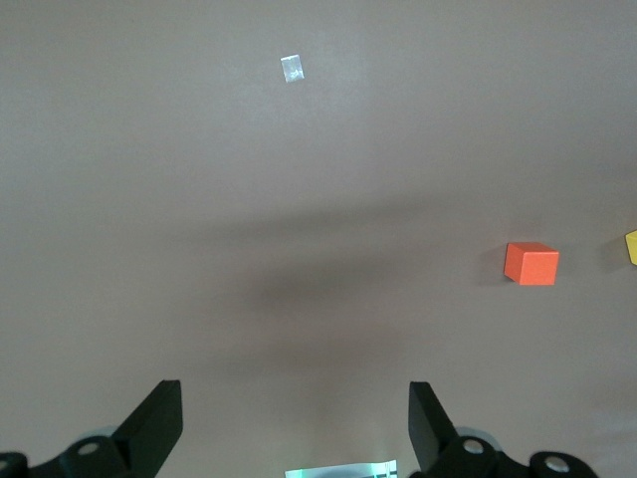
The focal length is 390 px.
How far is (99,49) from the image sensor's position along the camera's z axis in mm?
479

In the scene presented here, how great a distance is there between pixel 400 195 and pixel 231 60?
11.22 inches

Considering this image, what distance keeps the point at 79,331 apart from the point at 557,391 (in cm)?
77.4

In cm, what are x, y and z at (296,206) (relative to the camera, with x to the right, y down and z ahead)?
(-3.6, -5.1, 54.1)

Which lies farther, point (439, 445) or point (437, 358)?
point (437, 358)

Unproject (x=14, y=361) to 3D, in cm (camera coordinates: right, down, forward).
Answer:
(-47.4, 18.3, 59.1)

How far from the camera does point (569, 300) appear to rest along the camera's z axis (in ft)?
1.949

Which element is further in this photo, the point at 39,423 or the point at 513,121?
the point at 39,423

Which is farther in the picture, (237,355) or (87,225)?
(237,355)

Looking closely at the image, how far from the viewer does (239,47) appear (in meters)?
0.484

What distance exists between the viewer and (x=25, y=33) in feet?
1.549

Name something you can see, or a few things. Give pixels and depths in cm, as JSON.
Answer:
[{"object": "orange cube", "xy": [530, 263], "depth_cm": 52.8}]

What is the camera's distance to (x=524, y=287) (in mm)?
586

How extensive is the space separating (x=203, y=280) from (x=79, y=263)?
0.588 feet

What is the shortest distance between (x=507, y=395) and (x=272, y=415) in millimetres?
391

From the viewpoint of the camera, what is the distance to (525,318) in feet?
1.969

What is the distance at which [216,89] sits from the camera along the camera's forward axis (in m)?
0.496

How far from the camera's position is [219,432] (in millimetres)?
638
